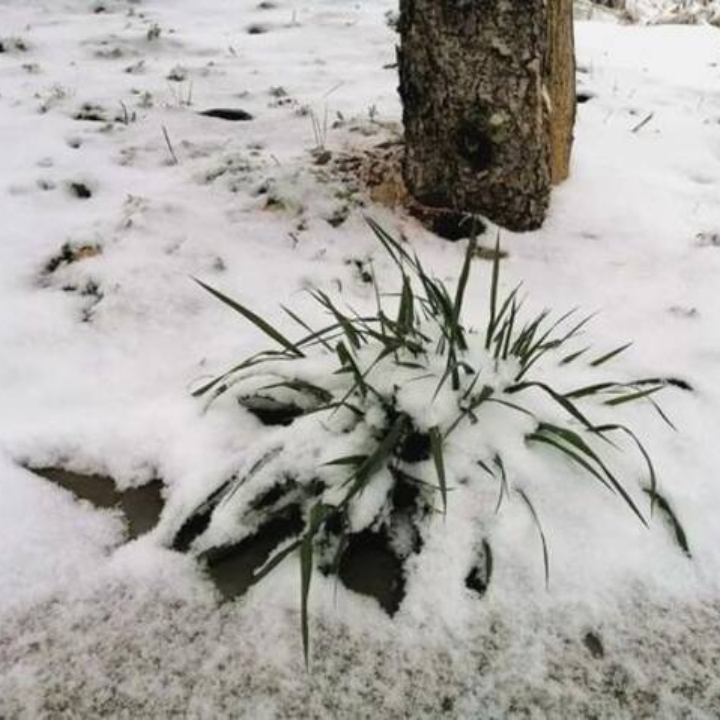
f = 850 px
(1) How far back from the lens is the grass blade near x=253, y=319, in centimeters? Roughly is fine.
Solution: Roughly 74 centimetres
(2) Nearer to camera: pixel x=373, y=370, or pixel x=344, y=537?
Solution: Pixel x=344, y=537
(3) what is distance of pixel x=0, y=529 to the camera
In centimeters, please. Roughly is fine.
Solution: Roughly 68 centimetres
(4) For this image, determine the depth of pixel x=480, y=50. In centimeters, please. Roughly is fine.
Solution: Roughly 92 centimetres
